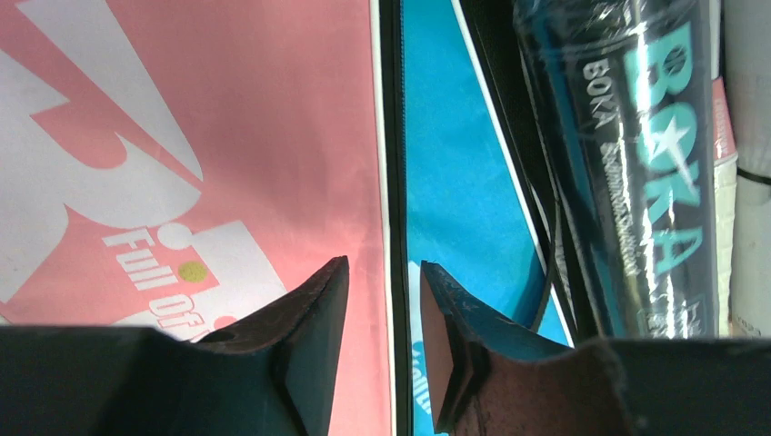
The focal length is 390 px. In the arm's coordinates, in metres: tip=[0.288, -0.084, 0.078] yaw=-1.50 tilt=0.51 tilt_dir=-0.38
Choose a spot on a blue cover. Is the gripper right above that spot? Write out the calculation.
Blue cover: at (466, 226)
Where the gripper would land: (370, 246)
Gap right in the image ≈ 0.055 m
Gap up in the image ≈ -0.006 m (measured parallel to the ground, though from here the point appears above the landing spot)
Image right, in the arm's axes = (cos(yaw), sin(yaw)) = (cos(-1.50), sin(-1.50)) = (0.071, -0.997)
Image up, in the arm's axes = (-sin(yaw), cos(yaw)) = (0.997, 0.071)
Move = gap right · image right + gap up · image up = 0.055 · (0.071, -0.997) + (-0.006) · (0.997, 0.071) = (-0.002, -0.055) m
New position = tip + move = (0.288, -0.084) + (-0.002, -0.055) = (0.286, -0.139) m
Distance to move = √((-0.002)² + (-0.055)²) = 0.055 m
Lined up (within 0.02 m)? 0.055 ≥ 0.02, so no
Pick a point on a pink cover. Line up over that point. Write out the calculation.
Pink cover: at (191, 182)
Where the gripper would land: (370, 246)
Gap right in the image ≈ -0.066 m
Gap up in the image ≈ 0.033 m
Image right, in the arm's axes = (cos(yaw), sin(yaw)) = (cos(-1.50), sin(-1.50)) = (0.071, -0.997)
Image up, in the arm's axes = (-sin(yaw), cos(yaw)) = (0.997, 0.071)
Move = gap right · image right + gap up · image up = -0.066 · (0.071, -0.997) + 0.033 · (0.997, 0.071) = (0.028, 0.068) m
New position = tip + move = (0.288, -0.084) + (0.028, 0.068) = (0.316, -0.016) m
Distance to move = √(0.028² + 0.068²) = 0.074 m
Lined up before the move (within 0.02 m)? 0.074 ≥ 0.02, so no
